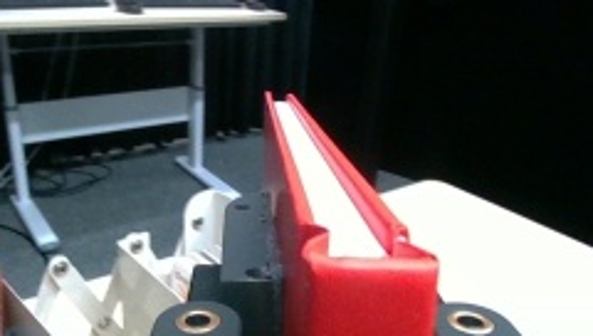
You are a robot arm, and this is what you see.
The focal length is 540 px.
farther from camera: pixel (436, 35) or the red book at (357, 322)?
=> pixel (436, 35)
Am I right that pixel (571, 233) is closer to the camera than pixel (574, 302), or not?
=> No
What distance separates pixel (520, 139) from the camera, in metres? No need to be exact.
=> 1.7
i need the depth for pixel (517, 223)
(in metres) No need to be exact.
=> 0.8
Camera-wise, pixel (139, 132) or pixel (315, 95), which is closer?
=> pixel (315, 95)
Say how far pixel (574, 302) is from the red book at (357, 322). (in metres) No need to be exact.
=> 0.6
